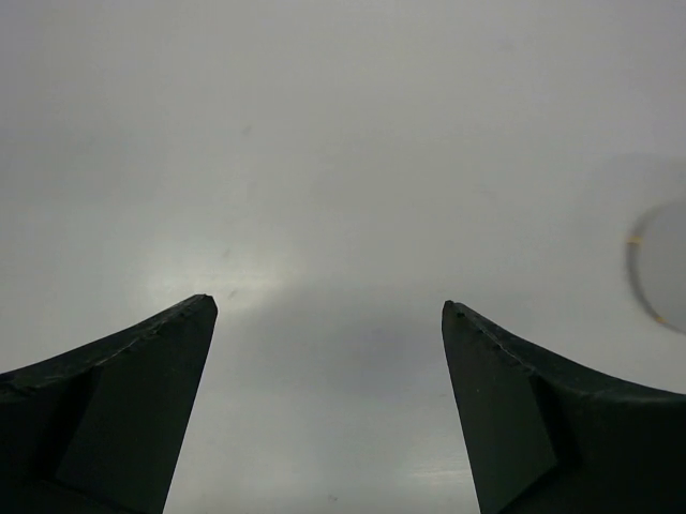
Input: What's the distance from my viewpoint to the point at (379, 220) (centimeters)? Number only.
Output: 42.2
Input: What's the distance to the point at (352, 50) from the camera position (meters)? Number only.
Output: 0.435
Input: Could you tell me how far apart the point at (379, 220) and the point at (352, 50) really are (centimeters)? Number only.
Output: 18.0
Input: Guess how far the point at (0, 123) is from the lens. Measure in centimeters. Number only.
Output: 38.3
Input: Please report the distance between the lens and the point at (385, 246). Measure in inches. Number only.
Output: 16.6
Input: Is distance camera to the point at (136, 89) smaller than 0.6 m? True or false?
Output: True.
